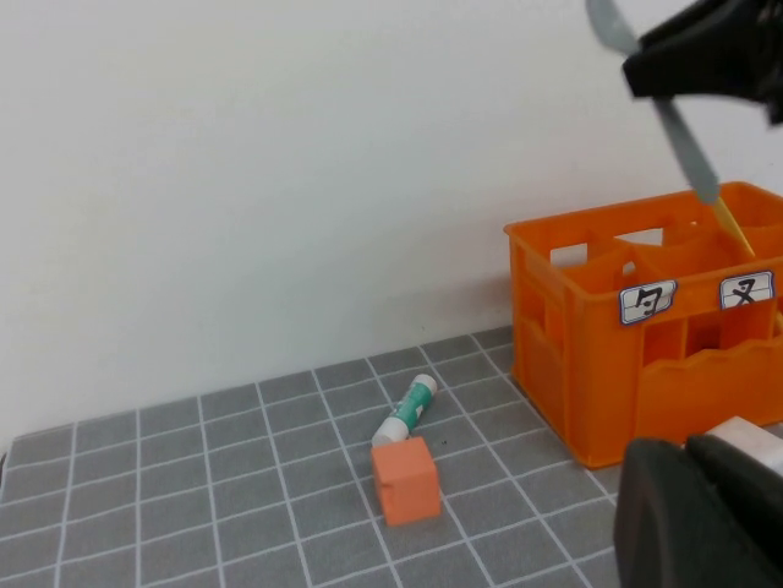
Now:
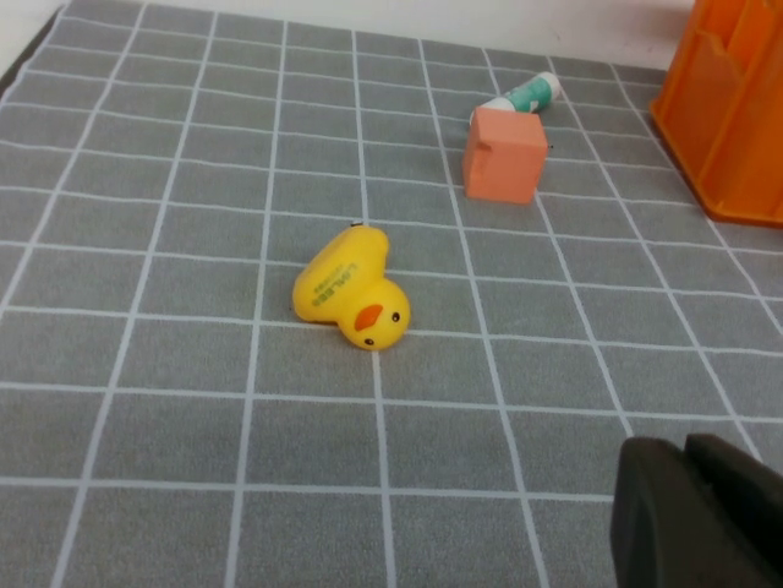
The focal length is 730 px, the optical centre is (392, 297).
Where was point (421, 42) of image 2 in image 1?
[314, 372]
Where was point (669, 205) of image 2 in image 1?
[552, 467]
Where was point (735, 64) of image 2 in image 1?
[554, 347]
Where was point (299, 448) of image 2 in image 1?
out of view
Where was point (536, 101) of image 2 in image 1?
[420, 405]
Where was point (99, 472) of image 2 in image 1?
out of view
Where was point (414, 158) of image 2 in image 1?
[336, 501]
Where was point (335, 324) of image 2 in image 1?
out of view
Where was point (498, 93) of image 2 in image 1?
[389, 403]
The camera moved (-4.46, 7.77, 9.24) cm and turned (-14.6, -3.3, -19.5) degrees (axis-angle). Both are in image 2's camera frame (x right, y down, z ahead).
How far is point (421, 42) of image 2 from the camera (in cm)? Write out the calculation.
Same point in image 1: (314, 372)
Lens distortion: small
Without the rotation = (314, 372) rotated by (14.6, 3.3, 19.5) degrees = (366, 165)
Parallax in y = 165 - 42 = 123 px
Pixels from centre = 165 - 297 = -132 px
Depth = (focal length × move down - pixels from centre × move ahead) / parallax = (730 × 7.77 - (-132) × 9.24) / 123 = (5672.1 - (-1219.68)) / 123 = 6891.78 / 123 = 56.0 cm
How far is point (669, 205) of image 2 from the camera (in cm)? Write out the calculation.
Same point in image 1: (552, 467)
Lens distortion: small
Without the rotation = (552, 467) rotated by (14.6, 3.3, 19.5) degrees = (556, 332)
Parallax in y = 332 - 205 = 127 px
Pixels from centre = 332 - 297 = 35 px
Depth = (focal length × move down - pixels from centre × move ahead) / parallax = (730 × 7.77 - 35 × 9.24) / 127 = (5672.1 - 323.4) / 127 = 5348.7 / 127 = 42.1 cm
